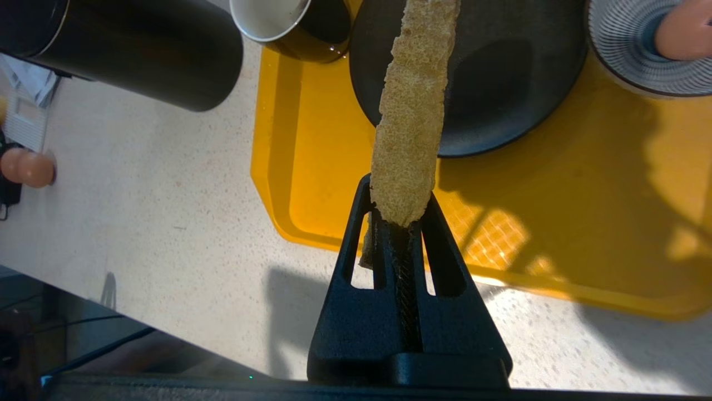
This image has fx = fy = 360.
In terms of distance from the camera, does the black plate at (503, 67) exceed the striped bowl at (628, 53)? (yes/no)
yes
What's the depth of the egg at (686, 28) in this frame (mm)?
229
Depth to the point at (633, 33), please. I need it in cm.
25.6
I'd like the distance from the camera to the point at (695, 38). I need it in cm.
22.7
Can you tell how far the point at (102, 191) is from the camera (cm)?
53.7
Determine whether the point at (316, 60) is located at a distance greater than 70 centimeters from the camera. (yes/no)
no
